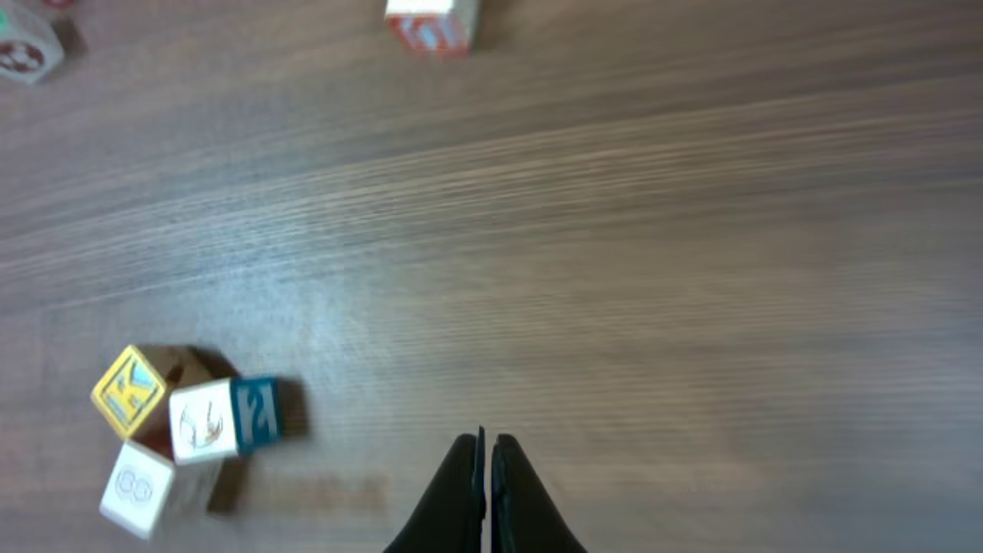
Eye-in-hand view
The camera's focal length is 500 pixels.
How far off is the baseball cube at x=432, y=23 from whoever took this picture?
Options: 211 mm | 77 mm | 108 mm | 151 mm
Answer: 211 mm
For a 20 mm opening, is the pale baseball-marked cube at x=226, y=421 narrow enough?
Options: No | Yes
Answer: No
